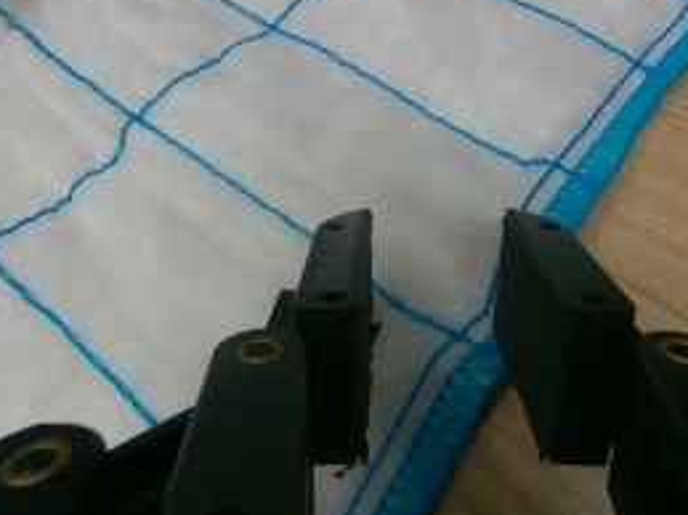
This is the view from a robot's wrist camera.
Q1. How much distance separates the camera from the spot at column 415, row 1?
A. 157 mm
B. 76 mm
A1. A.

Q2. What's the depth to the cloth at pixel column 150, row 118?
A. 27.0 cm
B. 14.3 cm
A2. B.

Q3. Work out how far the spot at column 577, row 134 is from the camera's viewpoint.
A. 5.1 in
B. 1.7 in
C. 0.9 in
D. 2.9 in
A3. A.

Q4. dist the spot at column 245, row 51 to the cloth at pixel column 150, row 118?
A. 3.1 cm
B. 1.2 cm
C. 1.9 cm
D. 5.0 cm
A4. A.

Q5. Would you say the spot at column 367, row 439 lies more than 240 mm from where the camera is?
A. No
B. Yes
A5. A.

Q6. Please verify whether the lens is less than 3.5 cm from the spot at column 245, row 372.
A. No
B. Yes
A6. A.

